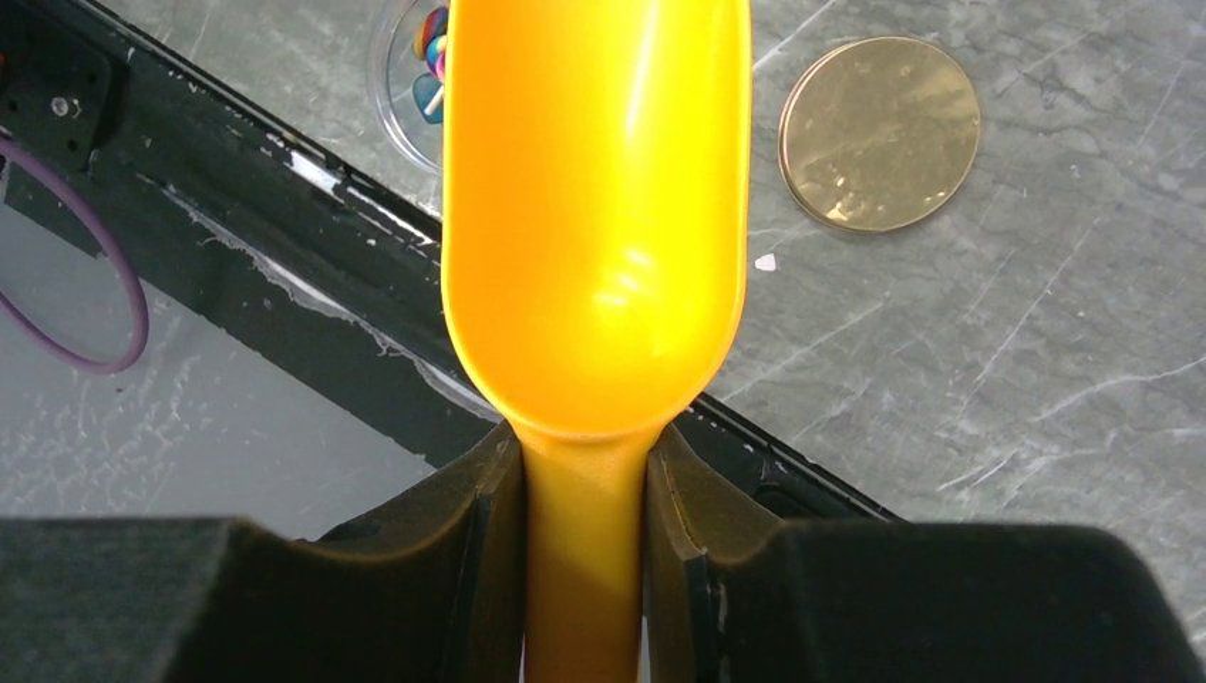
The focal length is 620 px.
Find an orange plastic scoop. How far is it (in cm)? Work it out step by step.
Location: (596, 106)
Edges: (453, 338), (730, 343)
Size in the image = sqrt((730 - 453)^2 + (343 - 338)^2) = 277 px
True size: about 5.2 cm
Depth = focal length * true size / size in the image = 620 * 5.2 / 277 = 11.6 cm
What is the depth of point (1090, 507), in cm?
30.3
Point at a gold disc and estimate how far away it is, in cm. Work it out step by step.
Location: (881, 113)
Edges: (780, 134), (979, 134)
Size in the image = 979 - 780 = 199 px
True size: about 8.4 cm
Depth = focal length * true size / size in the image = 620 * 8.4 / 199 = 26.2 cm
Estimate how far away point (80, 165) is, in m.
0.346
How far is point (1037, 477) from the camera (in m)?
0.304
